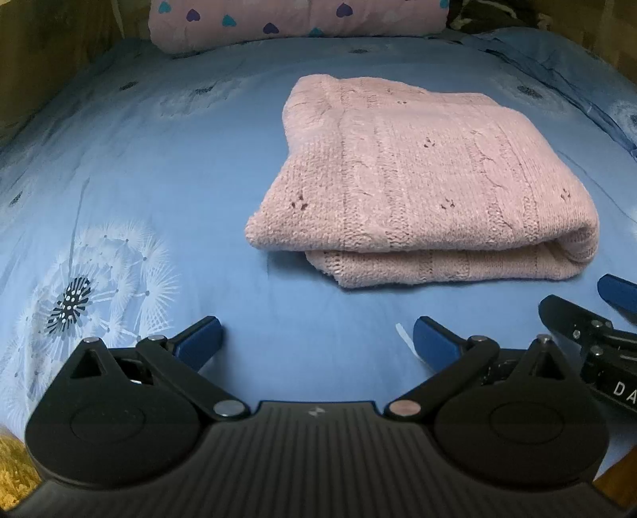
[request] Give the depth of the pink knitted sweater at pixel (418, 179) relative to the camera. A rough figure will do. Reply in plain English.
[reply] About 15 cm.
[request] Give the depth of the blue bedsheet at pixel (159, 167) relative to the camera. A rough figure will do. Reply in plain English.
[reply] 28 cm or so.
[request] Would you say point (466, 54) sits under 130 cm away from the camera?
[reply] yes
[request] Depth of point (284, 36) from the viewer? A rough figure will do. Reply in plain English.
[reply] Its depth is about 65 cm.
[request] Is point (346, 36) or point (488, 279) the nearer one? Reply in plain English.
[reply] It's point (488, 279).
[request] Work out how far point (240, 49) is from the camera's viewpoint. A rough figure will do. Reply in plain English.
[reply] I'd estimate 63 cm.
